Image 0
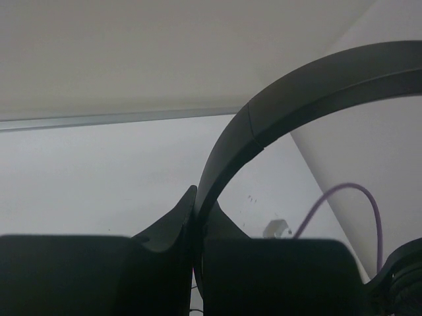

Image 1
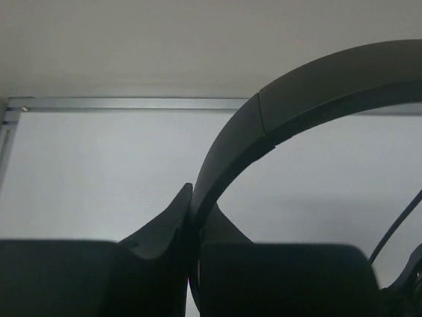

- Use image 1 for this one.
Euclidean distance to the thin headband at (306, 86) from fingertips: 8.9 cm
